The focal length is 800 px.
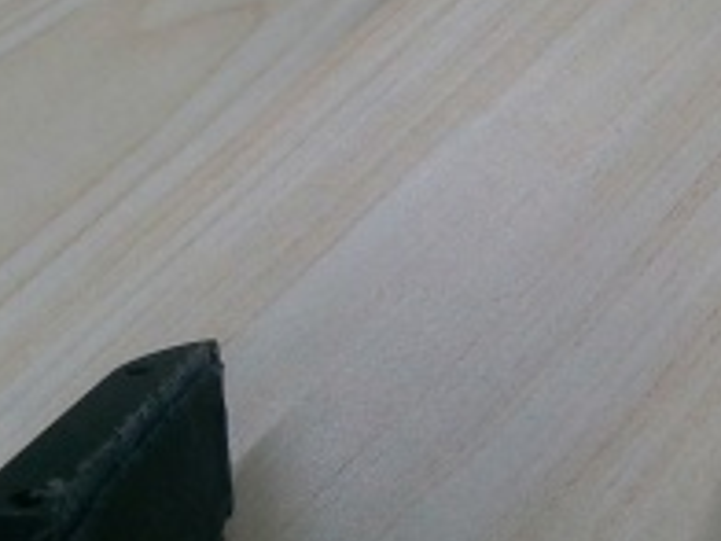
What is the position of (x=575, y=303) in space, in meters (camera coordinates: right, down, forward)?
(0.033, 0.005, 0.119)

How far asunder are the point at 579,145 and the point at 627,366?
42mm

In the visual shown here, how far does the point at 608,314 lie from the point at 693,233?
0.02m

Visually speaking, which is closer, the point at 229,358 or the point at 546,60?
the point at 229,358

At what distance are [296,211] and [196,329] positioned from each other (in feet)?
0.08

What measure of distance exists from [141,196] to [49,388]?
0.115ft

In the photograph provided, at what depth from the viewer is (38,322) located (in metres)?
0.13

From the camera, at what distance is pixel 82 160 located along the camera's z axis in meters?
0.14

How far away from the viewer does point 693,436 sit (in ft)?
0.34

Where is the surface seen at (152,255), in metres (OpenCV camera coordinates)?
(-0.032, -0.002, 0.132)

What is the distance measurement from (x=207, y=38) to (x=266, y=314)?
61 millimetres

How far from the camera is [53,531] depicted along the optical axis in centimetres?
6.1

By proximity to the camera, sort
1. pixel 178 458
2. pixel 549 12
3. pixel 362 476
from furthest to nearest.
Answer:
pixel 549 12 > pixel 362 476 > pixel 178 458

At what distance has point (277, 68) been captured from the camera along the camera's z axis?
0.15 m

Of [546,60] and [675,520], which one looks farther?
[546,60]

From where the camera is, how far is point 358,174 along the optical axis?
13.6 cm

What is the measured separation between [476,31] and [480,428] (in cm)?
7.9

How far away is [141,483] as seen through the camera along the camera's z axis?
0.07 metres

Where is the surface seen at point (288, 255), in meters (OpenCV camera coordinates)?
(-0.011, -0.002, 0.129)

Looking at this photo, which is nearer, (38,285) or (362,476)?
(362,476)

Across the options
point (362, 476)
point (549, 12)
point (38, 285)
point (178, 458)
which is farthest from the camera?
point (549, 12)

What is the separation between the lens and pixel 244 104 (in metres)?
0.15

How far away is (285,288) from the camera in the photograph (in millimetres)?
126
